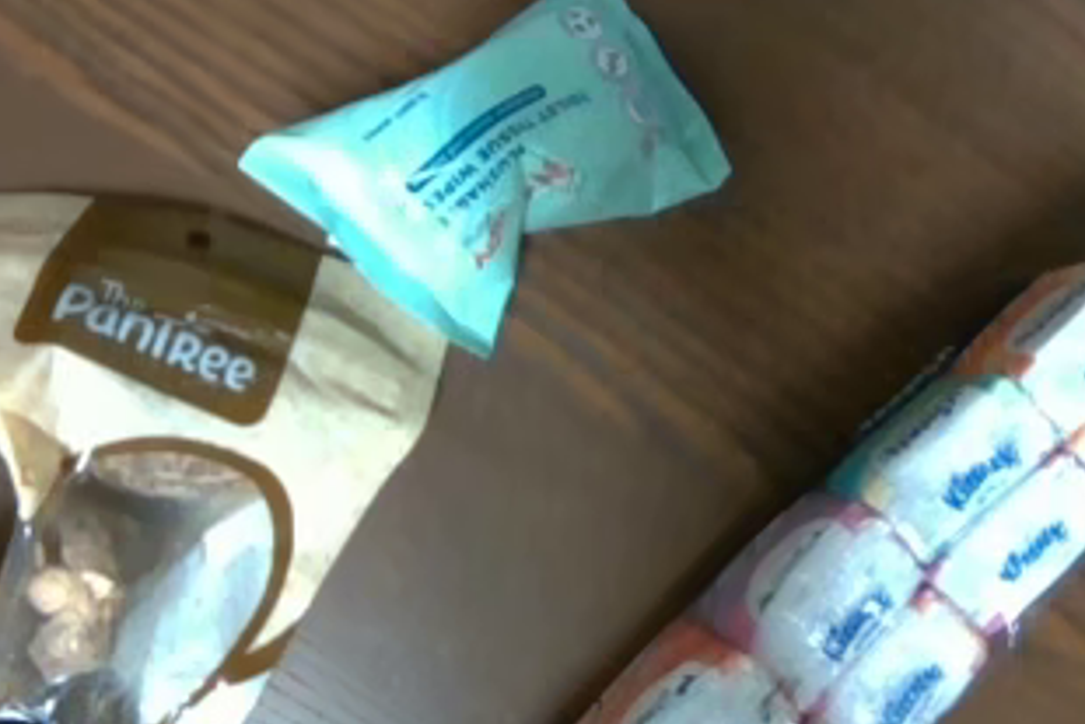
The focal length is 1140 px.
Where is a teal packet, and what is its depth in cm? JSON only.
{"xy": [551, 138], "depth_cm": 32.6}
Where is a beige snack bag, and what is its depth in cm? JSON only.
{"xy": [187, 372], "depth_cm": 31.0}
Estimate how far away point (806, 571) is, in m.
0.314
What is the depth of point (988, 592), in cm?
31.7
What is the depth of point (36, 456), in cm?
29.8
